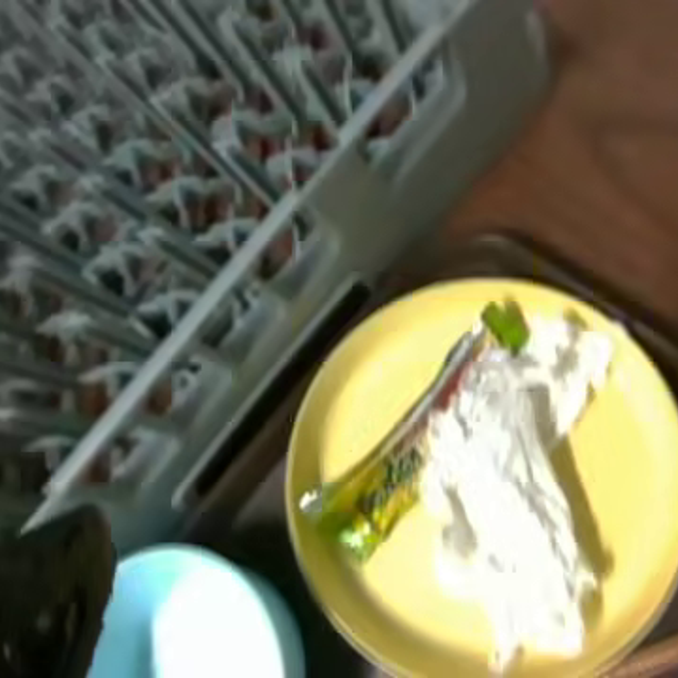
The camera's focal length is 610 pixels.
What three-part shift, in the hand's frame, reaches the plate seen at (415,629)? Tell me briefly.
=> Should be 3 millimetres right, 172 millimetres down and 130 millimetres forward.
